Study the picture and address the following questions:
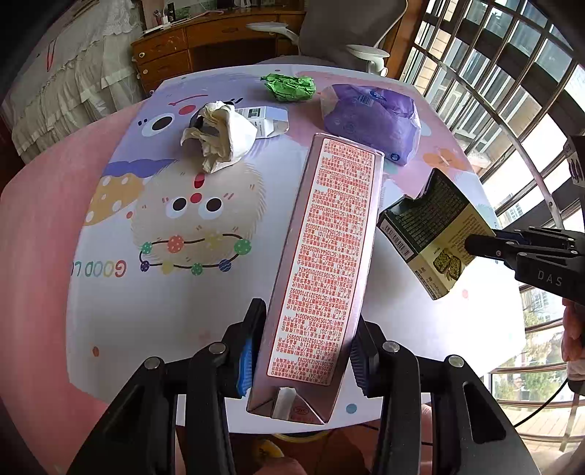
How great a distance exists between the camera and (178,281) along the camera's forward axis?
0.667 ft

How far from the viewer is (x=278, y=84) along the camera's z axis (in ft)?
0.976

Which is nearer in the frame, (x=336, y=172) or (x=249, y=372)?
(x=249, y=372)

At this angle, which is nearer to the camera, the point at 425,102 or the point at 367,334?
the point at 367,334

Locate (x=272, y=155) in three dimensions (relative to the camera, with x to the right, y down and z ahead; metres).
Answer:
(-0.036, -0.125, 0.275)

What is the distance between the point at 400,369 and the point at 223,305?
0.173m

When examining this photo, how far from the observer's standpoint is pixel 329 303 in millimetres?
90

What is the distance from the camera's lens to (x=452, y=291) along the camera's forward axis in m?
0.222

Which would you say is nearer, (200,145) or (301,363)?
(301,363)

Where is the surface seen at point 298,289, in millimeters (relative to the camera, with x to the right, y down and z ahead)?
(-1, 16, 90)

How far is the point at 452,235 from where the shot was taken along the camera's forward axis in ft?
0.563

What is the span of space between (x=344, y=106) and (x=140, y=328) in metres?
0.358

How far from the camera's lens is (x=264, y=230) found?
0.232 metres

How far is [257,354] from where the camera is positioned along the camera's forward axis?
3.43 inches

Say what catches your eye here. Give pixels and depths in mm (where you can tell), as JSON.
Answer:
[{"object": "tall pink strawberry-print carton", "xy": [325, 263], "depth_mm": 92}, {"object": "flattened small white box", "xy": [267, 121], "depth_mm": 256}, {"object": "crumpled white tissue", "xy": [219, 143], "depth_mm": 219}, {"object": "wadded green paper", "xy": [291, 87], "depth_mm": 297}, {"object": "barred window", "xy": [512, 95]}]

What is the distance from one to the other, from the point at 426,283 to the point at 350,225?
0.415ft

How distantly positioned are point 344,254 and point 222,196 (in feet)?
0.646

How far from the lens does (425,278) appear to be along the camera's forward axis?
176 mm
